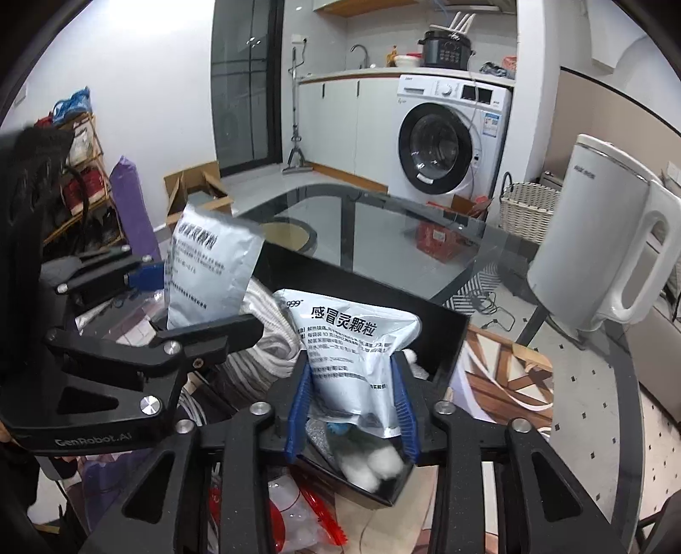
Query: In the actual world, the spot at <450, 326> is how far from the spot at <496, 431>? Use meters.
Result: ~0.093 meters
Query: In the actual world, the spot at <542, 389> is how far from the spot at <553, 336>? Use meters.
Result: ~0.867 meters
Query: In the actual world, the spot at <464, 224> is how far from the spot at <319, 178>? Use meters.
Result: ~1.829 meters
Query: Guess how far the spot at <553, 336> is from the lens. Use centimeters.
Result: ~79.2 centimeters
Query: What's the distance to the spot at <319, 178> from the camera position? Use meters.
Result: ~1.995 meters
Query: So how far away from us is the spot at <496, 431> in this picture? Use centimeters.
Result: ~6.8 centimeters
